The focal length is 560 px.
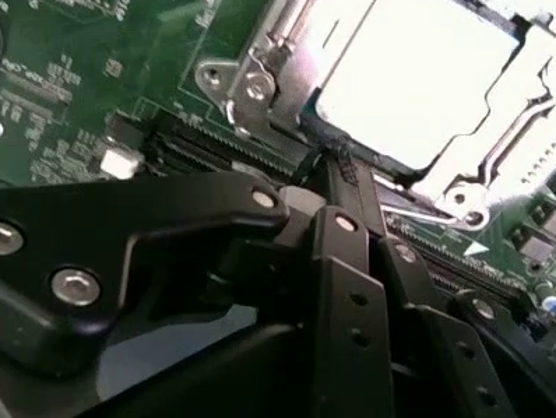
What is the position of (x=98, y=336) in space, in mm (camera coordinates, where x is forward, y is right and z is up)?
(73, -24, -17)

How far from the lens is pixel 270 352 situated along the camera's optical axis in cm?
8.7

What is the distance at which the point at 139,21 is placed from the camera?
154 mm

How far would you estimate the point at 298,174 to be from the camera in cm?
16.9

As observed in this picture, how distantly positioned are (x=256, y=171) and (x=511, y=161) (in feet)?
0.255

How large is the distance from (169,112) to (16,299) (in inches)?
4.10

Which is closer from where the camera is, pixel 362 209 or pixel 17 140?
pixel 362 209

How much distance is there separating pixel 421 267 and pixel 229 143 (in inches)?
2.91

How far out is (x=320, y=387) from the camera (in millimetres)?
72

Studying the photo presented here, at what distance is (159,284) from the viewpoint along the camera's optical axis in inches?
4.02

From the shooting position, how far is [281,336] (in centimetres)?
9.1

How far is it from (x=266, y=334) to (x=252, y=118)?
0.281 feet

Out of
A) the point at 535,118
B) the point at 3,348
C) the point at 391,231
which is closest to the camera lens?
the point at 3,348

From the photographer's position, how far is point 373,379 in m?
0.078

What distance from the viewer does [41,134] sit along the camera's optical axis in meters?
0.172

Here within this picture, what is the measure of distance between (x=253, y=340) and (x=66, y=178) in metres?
0.115

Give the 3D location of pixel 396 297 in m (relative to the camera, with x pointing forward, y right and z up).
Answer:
(0.111, 0.024, -0.018)

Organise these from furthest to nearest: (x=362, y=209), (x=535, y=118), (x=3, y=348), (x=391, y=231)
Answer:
(x=391, y=231)
(x=535, y=118)
(x=362, y=209)
(x=3, y=348)

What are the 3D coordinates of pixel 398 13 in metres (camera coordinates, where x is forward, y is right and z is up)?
(0.142, 0.031, 0.050)

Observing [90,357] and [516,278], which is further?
[516,278]

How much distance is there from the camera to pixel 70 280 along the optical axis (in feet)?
0.251

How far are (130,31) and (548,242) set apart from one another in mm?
145

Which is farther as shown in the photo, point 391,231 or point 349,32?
point 391,231
